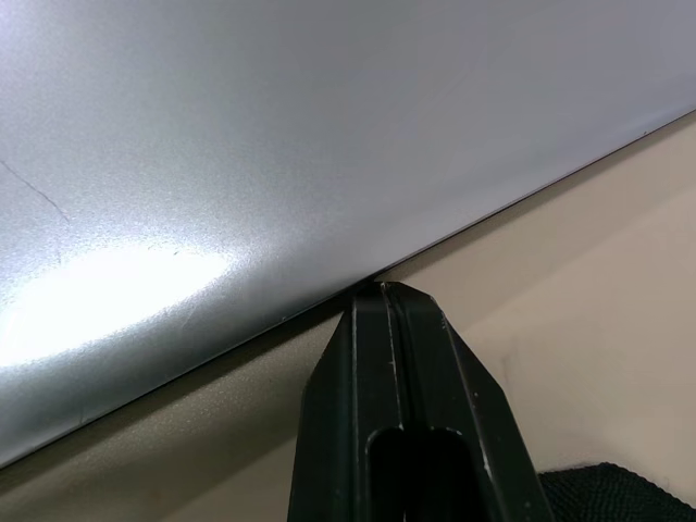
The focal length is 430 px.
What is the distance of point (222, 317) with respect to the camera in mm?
82

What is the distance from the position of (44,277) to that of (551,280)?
114 millimetres

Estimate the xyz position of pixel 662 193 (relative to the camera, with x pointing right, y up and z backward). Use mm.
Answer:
(96, 20, -127)

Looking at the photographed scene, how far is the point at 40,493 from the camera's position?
75mm

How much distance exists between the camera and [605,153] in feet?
0.414

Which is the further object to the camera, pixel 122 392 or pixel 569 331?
pixel 569 331

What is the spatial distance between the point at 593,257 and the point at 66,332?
125mm

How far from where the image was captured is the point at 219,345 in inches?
3.26

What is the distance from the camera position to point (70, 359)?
2.87 inches

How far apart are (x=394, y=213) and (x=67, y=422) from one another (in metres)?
0.075

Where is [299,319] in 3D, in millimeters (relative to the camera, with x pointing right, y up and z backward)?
(-10, -12, -87)

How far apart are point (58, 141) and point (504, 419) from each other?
0.295ft

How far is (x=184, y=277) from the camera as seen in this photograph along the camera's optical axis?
8.0 cm

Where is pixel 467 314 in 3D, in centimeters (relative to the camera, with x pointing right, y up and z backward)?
(2.9, -1.3, -10.2)

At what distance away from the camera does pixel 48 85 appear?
0.078 metres

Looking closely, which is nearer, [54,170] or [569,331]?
[54,170]

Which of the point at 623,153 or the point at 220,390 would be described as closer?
the point at 220,390

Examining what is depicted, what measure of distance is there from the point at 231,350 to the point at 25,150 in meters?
0.052

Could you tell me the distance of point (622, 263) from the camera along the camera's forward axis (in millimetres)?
117

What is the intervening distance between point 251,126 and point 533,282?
7.9cm

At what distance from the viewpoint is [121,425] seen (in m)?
0.079
